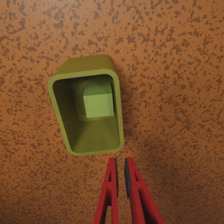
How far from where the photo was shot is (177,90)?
0.783 feet

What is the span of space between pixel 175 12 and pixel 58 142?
250 millimetres

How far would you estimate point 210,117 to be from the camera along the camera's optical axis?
266mm

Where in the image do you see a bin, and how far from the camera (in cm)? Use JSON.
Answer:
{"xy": [73, 109], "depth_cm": 22.4}

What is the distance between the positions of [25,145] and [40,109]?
82 mm

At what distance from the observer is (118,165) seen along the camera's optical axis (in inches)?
12.17

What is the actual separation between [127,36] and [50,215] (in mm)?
419

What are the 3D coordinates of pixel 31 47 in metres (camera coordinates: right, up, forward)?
(-0.101, 0.081, 0.198)

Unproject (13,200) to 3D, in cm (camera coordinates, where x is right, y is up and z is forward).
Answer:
(-21.7, -19.5, 34.6)

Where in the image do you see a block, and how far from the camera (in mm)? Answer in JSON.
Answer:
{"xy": [98, 99], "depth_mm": 188}

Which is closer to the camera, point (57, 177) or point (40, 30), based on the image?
point (40, 30)

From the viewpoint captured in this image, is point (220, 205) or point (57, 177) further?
point (220, 205)

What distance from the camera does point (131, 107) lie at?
248 millimetres

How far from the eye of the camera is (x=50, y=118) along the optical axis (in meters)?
0.250

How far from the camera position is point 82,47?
0.202 m

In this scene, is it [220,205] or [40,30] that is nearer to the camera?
[40,30]

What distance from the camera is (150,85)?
0.233 metres

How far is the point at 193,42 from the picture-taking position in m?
0.207

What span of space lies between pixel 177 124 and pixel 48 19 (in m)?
0.239
